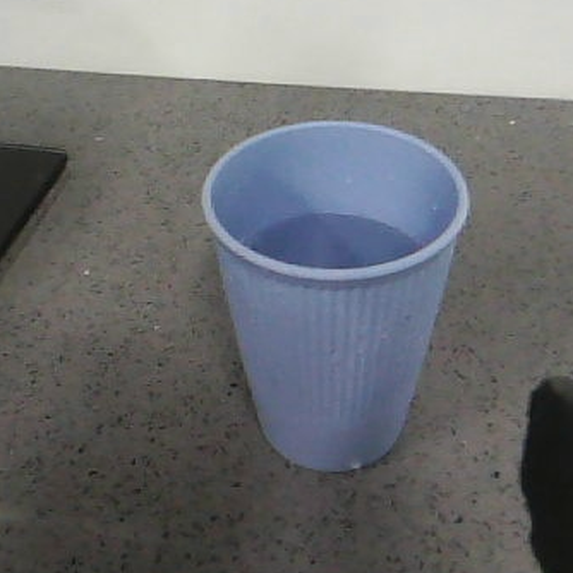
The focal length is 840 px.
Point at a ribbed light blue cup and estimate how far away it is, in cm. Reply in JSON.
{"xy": [335, 319], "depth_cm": 24.3}
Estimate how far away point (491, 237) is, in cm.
41.3
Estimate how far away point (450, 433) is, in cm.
32.1
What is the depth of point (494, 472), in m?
0.306
